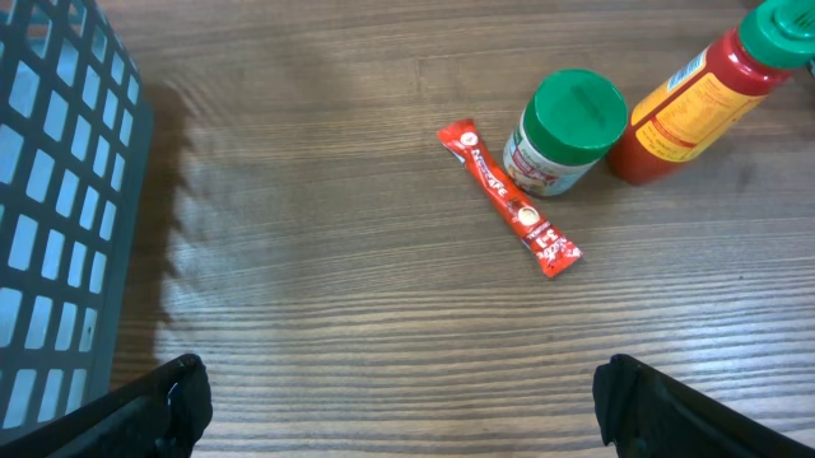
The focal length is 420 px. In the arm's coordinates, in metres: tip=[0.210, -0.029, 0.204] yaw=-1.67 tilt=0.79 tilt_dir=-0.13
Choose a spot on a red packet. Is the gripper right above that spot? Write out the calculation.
Red packet: pixel (555, 252)
Where the gripper would land: (396, 373)
Offset right in the image ≈ 0.123 m
Offset up in the image ≈ 0.092 m
Image right, in the arm's axes = (cos(yaw), sin(yaw)) = (cos(-1.67), sin(-1.67)) = (-0.099, -0.995)
Image up, in the arm's axes = (-sin(yaw), cos(yaw)) = (0.995, -0.099)
Move = offset right × image right + offset up × image up = 0.123 × (-0.099, -0.995) + 0.092 × (0.995, -0.099) = (0.079, -0.131) m
New position = tip + move = (0.210, -0.029) + (0.079, -0.131) = (0.289, -0.160) m
Distance to move = √(0.079² + (-0.131)²) = 0.153 m
Lined up (within 0.02 m)? 0.153 ≥ 0.02, so no
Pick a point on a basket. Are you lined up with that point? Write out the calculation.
Basket: pixel (74, 108)
Where the gripper would land: (396, 373)
Offset right in the image ≈ -0.194 m
Offset up in the image ≈ 0.145 m
Image right, in the arm's axes = (cos(yaw), sin(yaw)) = (cos(-1.67), sin(-1.67)) = (-0.099, -0.995)
Image up, in the arm's axes = (-sin(yaw), cos(yaw)) = (0.995, -0.099)
Move = offset right × image right + offset up × image up = -0.194 × (-0.099, -0.995) + 0.145 × (0.995, -0.099) = (0.163, 0.179) m
New position = tip + move = (0.210, -0.029) + (0.163, 0.179) = (0.373, 0.150) m
Distance to move = √(0.163² + 0.179²) = 0.242 m
Lined up (within 0.02 m)? 0.242 ≥ 0.02, so no
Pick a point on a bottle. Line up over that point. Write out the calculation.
Bottle: pixel (685, 115)
Where the gripper would land: (396, 373)
Offset right in the image ≈ 0.192 m
Offset up in the image ≈ 0.168 m
Image right, in the arm's axes = (cos(yaw), sin(yaw)) = (cos(-1.67), sin(-1.67)) = (-0.099, -0.995)
Image up, in the arm's axes = (-sin(yaw), cos(yaw)) = (0.995, -0.099)
Move = offset right × image right + offset up × image up = 0.192 × (-0.099, -0.995) + 0.168 × (0.995, -0.099) = (0.148, -0.208) m
New position = tip + move = (0.210, -0.029) + (0.148, -0.208) = (0.358, -0.237) m
Distance to move = √(0.148² + (-0.208)²) = 0.255 m
Lined up to begin with (within 0.02 m)? 0.255 ≥ 0.02, so no
